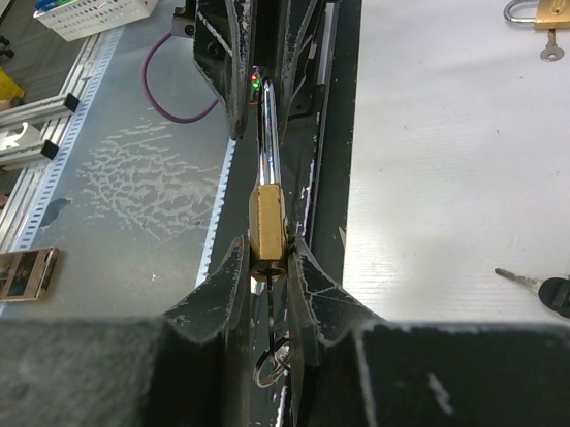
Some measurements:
Estimate the distance between the camera and the thin key located at (552, 53). A rough figure will do.
=> 406 mm
What's the along-axis gap between the gripper tips and the padlock? A rough figure will do.
=> 333 mm
distance left right from fingers to the padlock? A rough figure will do.
=> 295 mm right
Is the thin key located at (552, 53) positioned to the left or right of the gripper in this frame?
=> right
